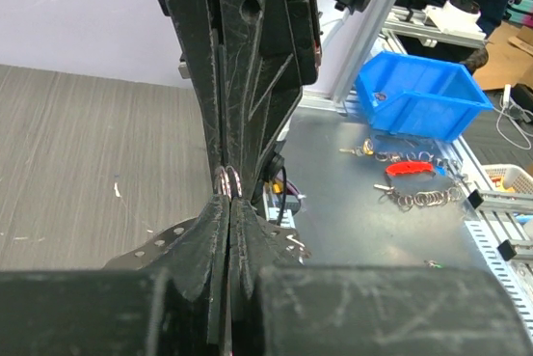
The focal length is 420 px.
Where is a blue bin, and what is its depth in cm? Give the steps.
Position in the image: (422, 99)
Edge pixels: (355, 86), (491, 109)
Size in the image = sqrt((491 - 355)^2 + (109 - 86)^2) = 138 px
Real size: about 27.6 cm
Distance = focal length * real size / size in the image = 420 * 27.6 / 138 = 84.0 cm
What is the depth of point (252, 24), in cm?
16.5
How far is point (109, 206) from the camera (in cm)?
61.9
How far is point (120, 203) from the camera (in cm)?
62.9
